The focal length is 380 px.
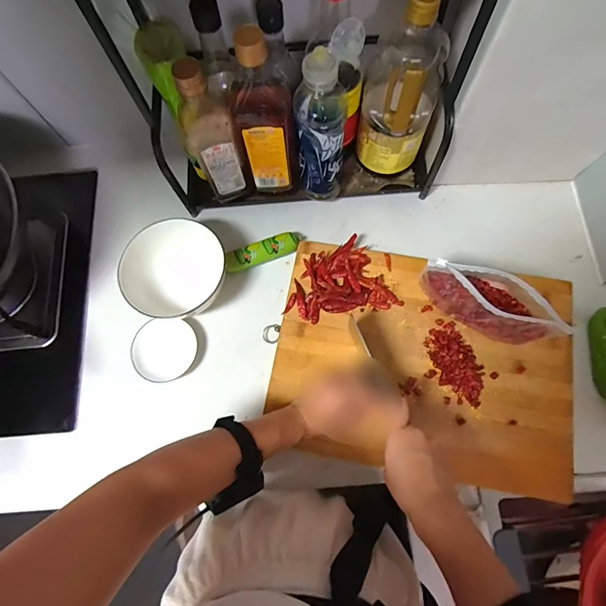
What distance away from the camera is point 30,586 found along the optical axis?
0.728 feet

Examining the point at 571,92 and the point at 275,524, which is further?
the point at 571,92

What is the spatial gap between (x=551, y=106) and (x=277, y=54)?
14.10 inches

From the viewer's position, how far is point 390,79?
471 millimetres

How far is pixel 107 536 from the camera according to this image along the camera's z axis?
0.905ft

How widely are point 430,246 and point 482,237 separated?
8.7cm

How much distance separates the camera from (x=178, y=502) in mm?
343

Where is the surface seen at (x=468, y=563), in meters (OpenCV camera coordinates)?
(0.142, 0.224, 0.323)

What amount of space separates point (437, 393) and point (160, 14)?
62.2 centimetres

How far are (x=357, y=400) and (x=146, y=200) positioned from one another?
0.493 m

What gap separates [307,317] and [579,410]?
411mm

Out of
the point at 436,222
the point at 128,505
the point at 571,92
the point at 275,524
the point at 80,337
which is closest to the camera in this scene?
the point at 128,505

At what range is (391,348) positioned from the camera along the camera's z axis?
1.794 feet

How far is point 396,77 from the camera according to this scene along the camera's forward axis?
466 millimetres

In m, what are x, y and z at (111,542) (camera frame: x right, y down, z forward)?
(-0.141, 0.176, 0.277)

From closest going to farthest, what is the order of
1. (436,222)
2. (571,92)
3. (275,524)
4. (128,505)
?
(128,505)
(275,524)
(571,92)
(436,222)

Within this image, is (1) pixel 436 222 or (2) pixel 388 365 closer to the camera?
(2) pixel 388 365

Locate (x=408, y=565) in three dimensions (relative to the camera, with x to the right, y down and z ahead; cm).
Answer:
(11.0, 27.5, 39.3)

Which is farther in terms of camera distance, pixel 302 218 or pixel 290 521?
pixel 302 218

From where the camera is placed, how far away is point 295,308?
0.568 metres

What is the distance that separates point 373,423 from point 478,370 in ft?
0.556

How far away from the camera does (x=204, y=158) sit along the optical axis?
510 mm

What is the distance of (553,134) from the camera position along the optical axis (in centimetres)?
53.5
